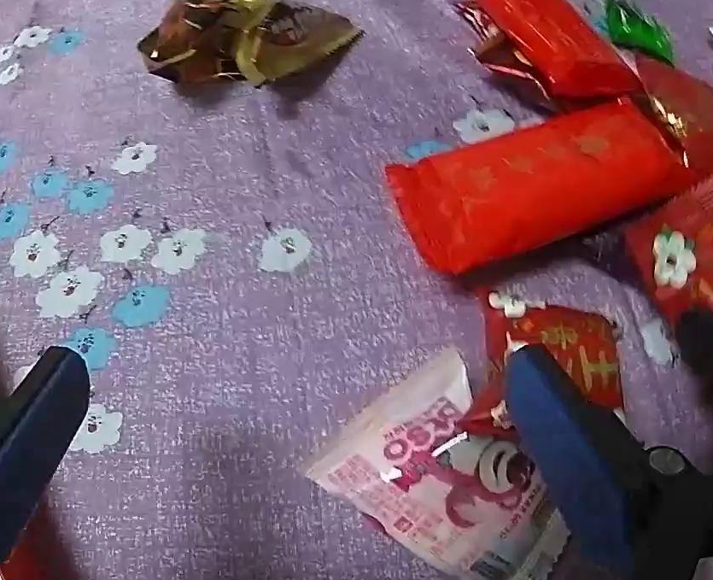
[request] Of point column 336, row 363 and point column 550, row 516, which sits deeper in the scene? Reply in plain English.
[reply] Of point column 336, row 363 and point column 550, row 516, the more distant from the viewpoint is point column 336, row 363.
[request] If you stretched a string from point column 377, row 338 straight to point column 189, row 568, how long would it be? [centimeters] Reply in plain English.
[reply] The segment joining point column 377, row 338 and point column 189, row 568 has a length of 9.3 cm.
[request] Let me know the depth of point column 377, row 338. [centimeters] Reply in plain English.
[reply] The camera sees point column 377, row 338 at a depth of 17.0 cm.
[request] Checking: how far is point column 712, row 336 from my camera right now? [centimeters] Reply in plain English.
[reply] The range from the camera to point column 712, row 336 is 14.6 cm.
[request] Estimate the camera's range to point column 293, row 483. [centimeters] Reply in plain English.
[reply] Point column 293, row 483 is at a depth of 14.8 cm.
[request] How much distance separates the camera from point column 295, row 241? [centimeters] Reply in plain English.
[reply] Relative to the camera, point column 295, row 241 sits at a depth of 18.7 cm.
